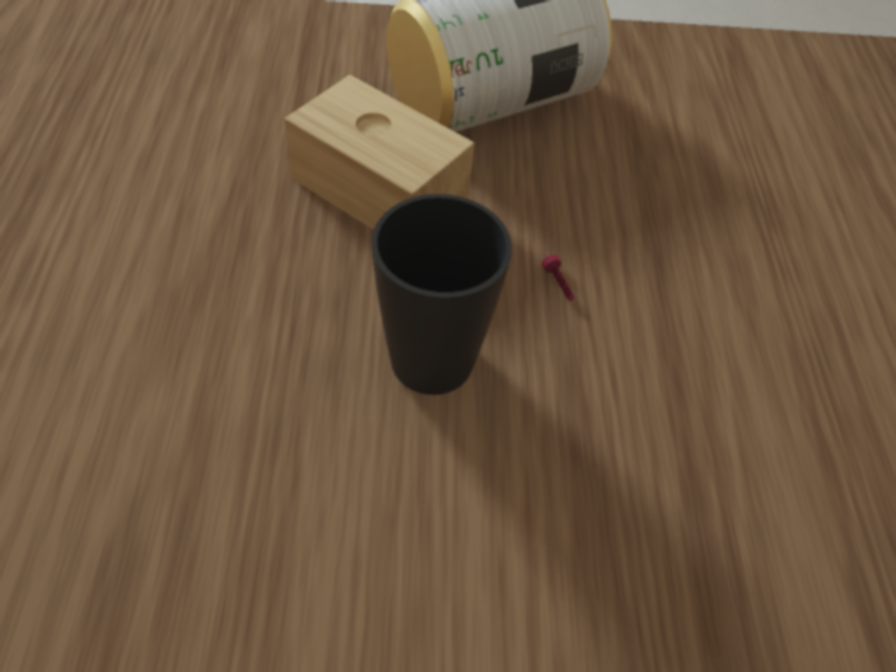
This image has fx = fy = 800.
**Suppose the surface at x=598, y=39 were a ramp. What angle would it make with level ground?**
~66 deg.

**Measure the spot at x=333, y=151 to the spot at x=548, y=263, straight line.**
~12.0 centimeters.

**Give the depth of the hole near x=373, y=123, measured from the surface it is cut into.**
~0.4 centimeters.

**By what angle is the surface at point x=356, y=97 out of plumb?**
~90 deg.

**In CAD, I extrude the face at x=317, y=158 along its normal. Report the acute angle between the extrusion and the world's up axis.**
~90 deg.

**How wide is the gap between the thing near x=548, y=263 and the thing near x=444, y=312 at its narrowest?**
~5.4 centimeters.

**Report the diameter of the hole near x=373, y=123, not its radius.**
~1.8 centimeters.

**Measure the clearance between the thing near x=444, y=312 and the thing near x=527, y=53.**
~11.1 centimeters.

